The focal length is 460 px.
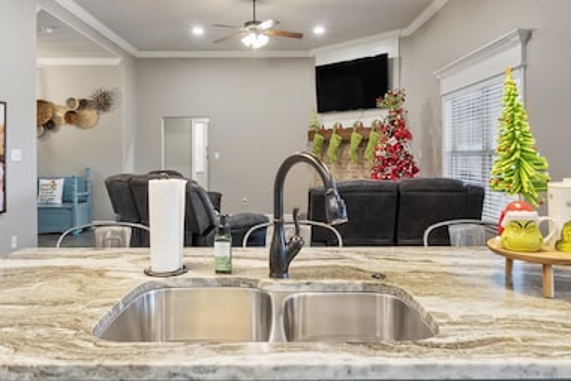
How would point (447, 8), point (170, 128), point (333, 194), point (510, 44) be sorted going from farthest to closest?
point (170, 128) → point (447, 8) → point (510, 44) → point (333, 194)

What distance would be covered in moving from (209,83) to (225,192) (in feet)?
6.31

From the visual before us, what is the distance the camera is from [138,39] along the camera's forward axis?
22.2ft

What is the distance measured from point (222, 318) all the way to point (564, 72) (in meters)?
2.91

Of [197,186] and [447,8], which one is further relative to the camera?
[447,8]

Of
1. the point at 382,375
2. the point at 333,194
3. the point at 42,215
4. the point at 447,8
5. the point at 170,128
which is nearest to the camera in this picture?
the point at 382,375

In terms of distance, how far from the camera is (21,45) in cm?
414

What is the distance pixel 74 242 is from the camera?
613 centimetres

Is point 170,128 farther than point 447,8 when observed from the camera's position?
Yes

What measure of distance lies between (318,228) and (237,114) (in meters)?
4.56

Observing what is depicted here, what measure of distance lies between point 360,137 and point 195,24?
9.32 ft

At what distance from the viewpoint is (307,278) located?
1.37m

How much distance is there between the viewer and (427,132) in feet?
19.2

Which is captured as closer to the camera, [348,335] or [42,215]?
[348,335]

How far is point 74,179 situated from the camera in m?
6.75

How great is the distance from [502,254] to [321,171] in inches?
20.6

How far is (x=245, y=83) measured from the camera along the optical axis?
779cm

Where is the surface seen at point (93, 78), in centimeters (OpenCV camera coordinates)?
(-302, -176, 698)

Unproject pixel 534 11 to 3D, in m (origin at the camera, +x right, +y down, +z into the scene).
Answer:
(1.83, -1.33, 3.31)

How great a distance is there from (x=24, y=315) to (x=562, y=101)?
3.34 meters

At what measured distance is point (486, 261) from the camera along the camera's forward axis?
1550 millimetres

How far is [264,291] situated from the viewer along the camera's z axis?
1340 millimetres

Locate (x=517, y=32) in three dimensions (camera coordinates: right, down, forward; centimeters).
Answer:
(176, -121, 342)
